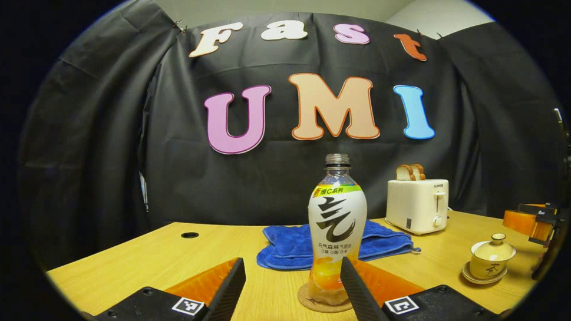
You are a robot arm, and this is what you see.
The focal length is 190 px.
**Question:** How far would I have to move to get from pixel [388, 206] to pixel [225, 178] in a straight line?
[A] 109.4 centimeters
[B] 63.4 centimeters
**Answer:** B

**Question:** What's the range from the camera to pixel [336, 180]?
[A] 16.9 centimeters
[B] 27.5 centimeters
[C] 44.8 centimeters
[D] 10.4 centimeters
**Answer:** A

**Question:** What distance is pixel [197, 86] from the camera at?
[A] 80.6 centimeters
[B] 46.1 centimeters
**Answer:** A

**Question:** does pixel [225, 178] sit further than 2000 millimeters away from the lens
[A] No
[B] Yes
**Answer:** A

